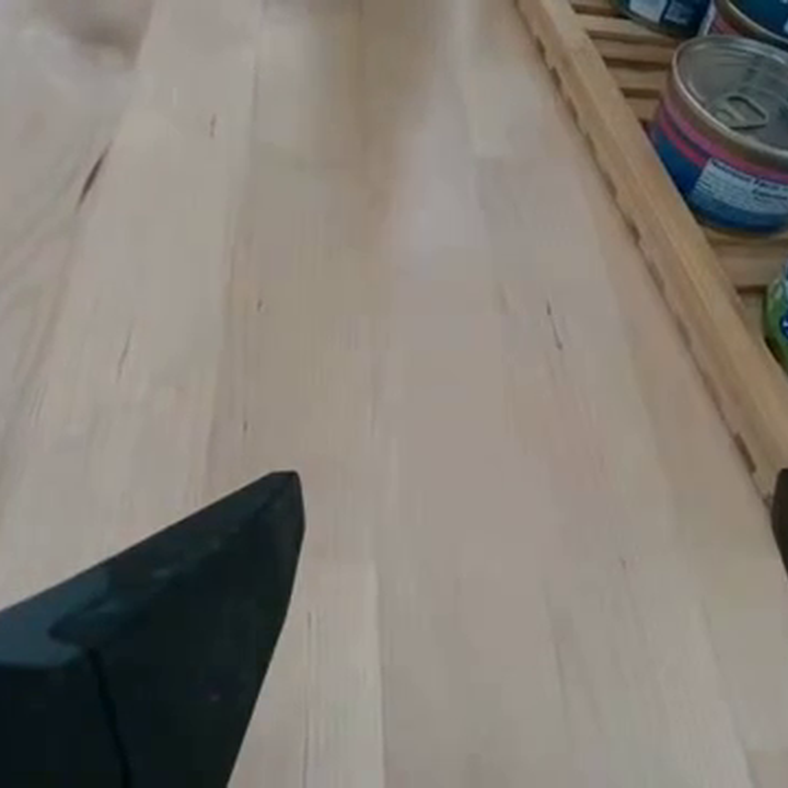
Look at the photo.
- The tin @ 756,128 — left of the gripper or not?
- no
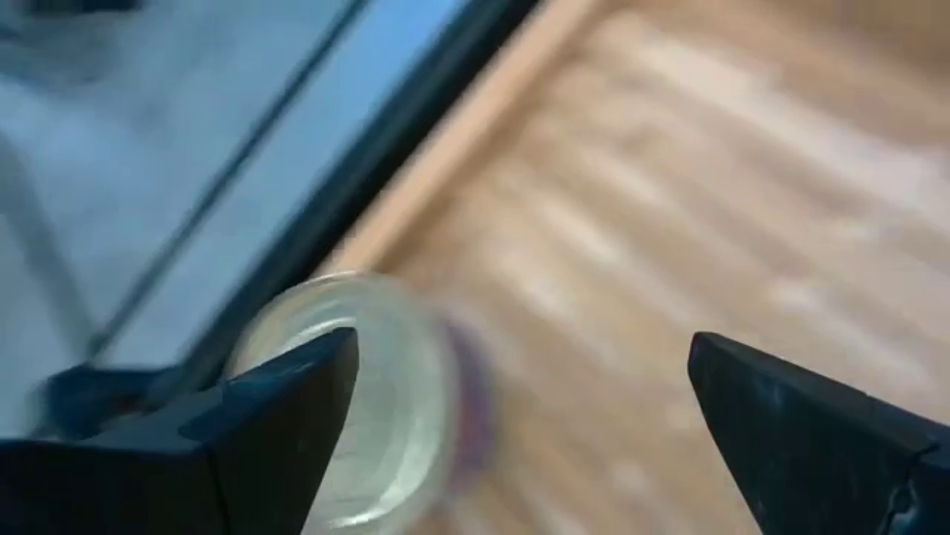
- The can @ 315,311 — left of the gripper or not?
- yes
